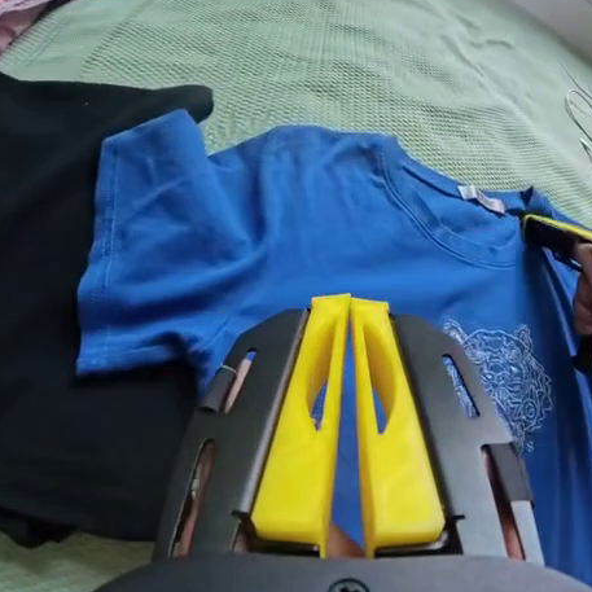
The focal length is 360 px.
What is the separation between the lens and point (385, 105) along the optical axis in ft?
1.370

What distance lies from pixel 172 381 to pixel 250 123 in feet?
0.873

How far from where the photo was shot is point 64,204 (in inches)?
10.04

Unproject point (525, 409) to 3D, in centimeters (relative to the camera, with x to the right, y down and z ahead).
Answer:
(22.7, 11.3, 30.4)

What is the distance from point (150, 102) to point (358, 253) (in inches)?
9.50

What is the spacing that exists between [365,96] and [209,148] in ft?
0.716

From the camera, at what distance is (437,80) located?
0.495 metres

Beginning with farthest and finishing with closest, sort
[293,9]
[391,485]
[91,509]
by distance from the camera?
[293,9] → [91,509] → [391,485]

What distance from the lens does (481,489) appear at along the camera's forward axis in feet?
0.199

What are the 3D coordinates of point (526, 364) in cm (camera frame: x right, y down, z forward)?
(23.8, 6.9, 32.3)

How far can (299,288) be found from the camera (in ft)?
0.904

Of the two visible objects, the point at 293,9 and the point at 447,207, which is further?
the point at 293,9

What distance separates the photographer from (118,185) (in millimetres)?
262

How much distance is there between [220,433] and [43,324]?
0.205m

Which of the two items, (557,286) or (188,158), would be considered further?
(557,286)

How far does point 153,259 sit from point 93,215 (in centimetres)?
6.9

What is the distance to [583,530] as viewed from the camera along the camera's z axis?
26.7 cm

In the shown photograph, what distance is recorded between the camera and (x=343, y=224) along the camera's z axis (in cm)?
31.4

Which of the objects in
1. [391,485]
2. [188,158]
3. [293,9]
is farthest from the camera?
[293,9]

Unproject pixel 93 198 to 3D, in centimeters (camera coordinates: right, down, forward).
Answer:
(-15.9, -7.6, 26.1)

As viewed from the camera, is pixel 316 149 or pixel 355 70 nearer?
pixel 316 149

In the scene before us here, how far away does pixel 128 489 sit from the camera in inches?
7.19

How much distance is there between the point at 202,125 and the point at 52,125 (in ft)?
0.482
